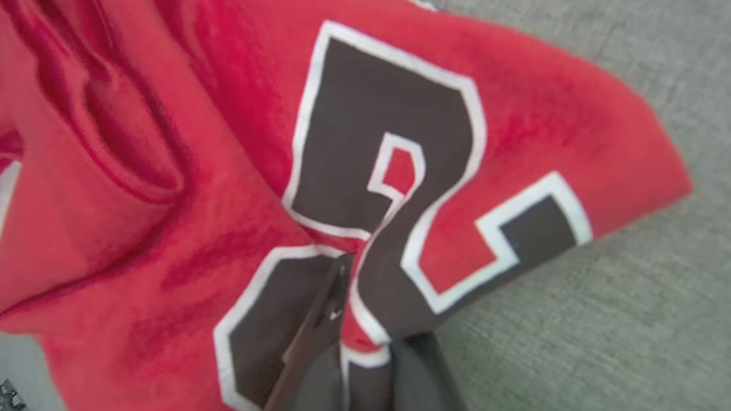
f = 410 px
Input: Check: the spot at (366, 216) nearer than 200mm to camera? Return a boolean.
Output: true
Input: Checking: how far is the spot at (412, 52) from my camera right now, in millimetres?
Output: Close to 83mm.
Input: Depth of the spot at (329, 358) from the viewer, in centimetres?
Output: The camera is 6.9cm from the spot at (329, 358).
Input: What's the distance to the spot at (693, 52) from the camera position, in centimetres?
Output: The camera is 8.1cm from the spot at (693, 52).
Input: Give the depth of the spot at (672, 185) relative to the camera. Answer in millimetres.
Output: About 68mm from the camera.
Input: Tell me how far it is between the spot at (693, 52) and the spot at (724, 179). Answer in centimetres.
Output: About 2.5cm apart.
